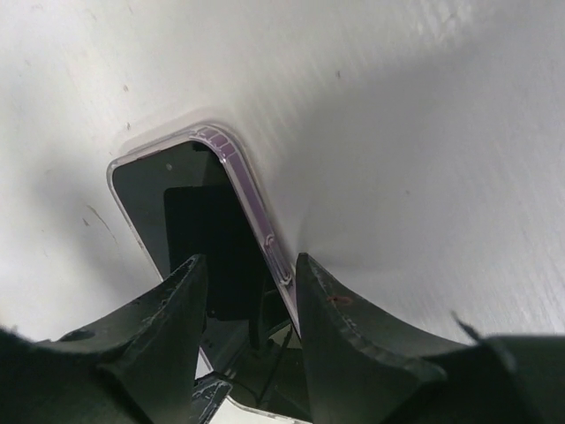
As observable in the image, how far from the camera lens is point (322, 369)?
0.09 m

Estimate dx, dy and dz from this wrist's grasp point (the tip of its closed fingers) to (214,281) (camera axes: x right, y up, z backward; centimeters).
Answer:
(-2.0, -1.3, -2.7)

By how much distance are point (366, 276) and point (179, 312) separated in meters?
0.08

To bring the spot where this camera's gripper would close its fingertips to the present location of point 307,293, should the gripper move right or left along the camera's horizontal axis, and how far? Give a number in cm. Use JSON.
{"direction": "right", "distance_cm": 1.9}

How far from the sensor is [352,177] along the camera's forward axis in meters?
0.13

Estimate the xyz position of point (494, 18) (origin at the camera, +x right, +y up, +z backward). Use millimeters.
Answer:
(50, 45, -93)

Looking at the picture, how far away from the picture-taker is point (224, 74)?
0.13m

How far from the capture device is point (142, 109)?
0.522 ft

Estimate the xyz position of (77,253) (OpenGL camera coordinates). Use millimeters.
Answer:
(-140, -28, -249)

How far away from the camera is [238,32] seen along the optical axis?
123mm

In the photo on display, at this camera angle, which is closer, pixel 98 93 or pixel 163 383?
pixel 163 383

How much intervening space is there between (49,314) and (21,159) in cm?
16.9

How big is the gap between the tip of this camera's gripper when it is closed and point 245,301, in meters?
0.03

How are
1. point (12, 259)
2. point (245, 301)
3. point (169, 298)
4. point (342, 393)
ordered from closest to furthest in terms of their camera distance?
1. point (342, 393)
2. point (169, 298)
3. point (245, 301)
4. point (12, 259)

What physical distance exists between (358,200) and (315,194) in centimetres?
1.6

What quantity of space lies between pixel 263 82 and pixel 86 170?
4.93 inches

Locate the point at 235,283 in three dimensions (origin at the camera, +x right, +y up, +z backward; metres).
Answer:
(-0.021, -0.032, -0.170)

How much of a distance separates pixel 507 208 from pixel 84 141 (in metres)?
0.19

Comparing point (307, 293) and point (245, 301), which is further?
point (245, 301)

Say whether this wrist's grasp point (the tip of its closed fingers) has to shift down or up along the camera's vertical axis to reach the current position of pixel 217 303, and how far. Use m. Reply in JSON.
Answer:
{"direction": "down", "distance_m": 0.025}

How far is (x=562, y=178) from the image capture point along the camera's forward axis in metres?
0.10

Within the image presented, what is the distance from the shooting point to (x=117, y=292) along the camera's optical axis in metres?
0.25

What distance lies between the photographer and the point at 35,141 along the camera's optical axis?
0.21m

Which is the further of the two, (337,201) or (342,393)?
(337,201)

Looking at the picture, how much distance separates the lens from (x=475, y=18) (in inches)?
3.71

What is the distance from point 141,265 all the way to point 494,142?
0.18 m

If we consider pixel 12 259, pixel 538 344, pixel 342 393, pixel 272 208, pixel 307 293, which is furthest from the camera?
pixel 12 259
